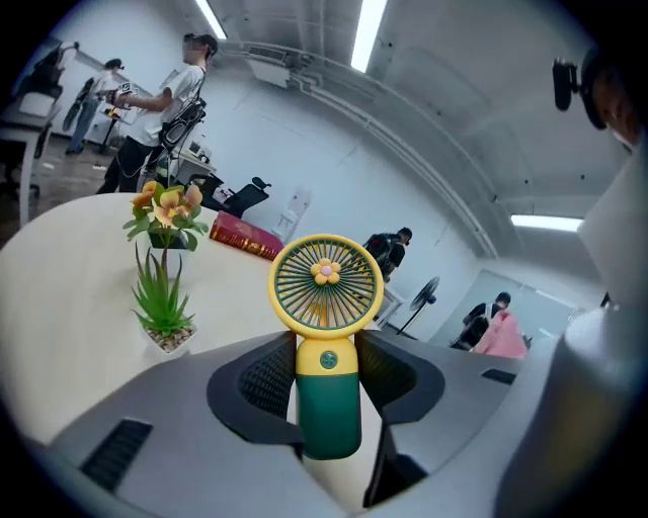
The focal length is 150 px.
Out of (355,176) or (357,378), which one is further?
(355,176)

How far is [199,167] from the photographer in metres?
2.38

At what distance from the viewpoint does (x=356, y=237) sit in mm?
2786

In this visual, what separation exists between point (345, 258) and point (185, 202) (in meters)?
0.26

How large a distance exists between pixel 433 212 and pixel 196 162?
188.50 inches

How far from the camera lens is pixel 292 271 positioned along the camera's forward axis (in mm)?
98

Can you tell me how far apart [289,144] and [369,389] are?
10.887ft

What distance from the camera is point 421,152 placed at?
7.326 feet

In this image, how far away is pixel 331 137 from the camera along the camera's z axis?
8.088 ft

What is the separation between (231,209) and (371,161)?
8.386 feet

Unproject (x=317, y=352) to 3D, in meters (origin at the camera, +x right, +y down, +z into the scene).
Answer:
(-0.004, 0.056, 0.082)

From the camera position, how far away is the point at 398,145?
83.87 inches

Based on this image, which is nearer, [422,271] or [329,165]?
[329,165]

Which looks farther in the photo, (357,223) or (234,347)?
(357,223)

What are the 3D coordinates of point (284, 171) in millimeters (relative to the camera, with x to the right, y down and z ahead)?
(-721, -1576, 2540)

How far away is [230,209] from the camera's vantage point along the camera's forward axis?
1.86 m

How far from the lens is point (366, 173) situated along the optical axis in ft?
8.56
